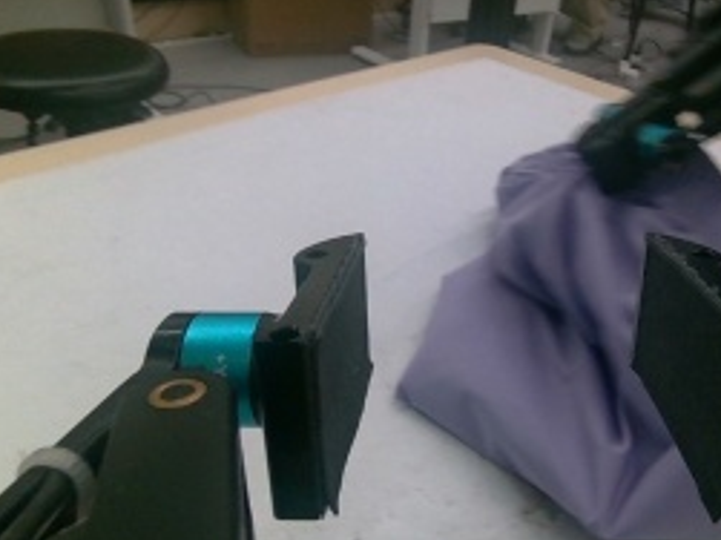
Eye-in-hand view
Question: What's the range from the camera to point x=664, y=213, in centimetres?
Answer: 23.5

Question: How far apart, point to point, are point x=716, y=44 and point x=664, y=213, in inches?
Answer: 2.7

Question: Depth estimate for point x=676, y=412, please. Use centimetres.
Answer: 8.7

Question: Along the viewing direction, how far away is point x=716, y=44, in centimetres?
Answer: 22.5

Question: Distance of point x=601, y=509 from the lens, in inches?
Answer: 7.4

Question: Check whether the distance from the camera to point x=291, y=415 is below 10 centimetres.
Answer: yes

